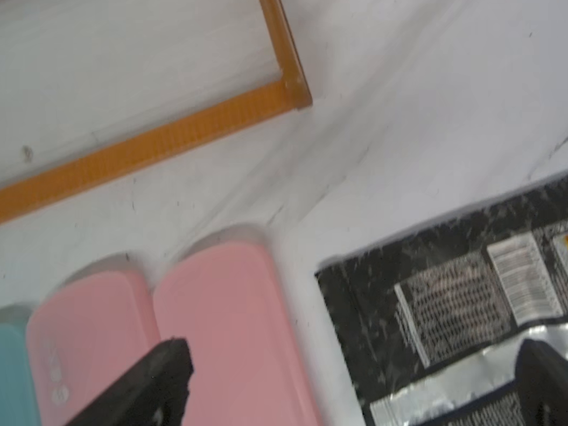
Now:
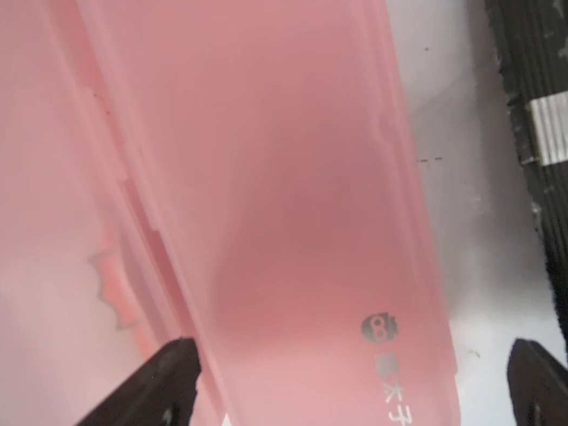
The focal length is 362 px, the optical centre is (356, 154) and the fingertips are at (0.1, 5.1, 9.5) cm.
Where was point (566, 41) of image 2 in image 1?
[380, 373]
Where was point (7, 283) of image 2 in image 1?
out of view
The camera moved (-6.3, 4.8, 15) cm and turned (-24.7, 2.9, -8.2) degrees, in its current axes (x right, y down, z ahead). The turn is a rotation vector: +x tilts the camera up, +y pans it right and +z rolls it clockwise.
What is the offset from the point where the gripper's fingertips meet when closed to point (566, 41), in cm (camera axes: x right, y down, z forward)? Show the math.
Same point in image 1: (380, 373)
Lens distortion: small
Without the rotation = (380, 373) rotated by (24.7, -2.9, 8.2) degrees = (343, 195)
Shift in x = 343 − 566 = -223 px
Pixels from centre = 343 − 356 = -13 px
Depth = (focal length × move right − pixels from centre × move ahead) / shift = (362 × (-6.3) − (-13) × 15) / (-223) = (-2280.6 − (-195)) / (-223) = -2085.6 / (-223) = 9.4 cm
Right of the camera ≈ 5.4 cm
Down from the camera ≈ -2.7 cm
From the fingertips = (right, down, depth) − fingertips = (5.4, -2.7, 9.4) − (0.1, 5.1, 9.5) = (5.3, -7.8, -0.1) cm
Between the fingers? no
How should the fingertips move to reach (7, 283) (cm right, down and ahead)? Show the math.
Same point in image 1: out of view, so can't triangulate
Depth by eye ≈ 12.5 cm
Right of the camera ≈ -12.1 cm
Down from the camera ≈ 4.2 cm
From the fingertips = (right, down, depth) − fingertips = (-12.1, 4.2, 12.5) − (0.1, 5.1, 9.5) = (-12.2, -0.9, 3.0) cm
Between the fingers? no
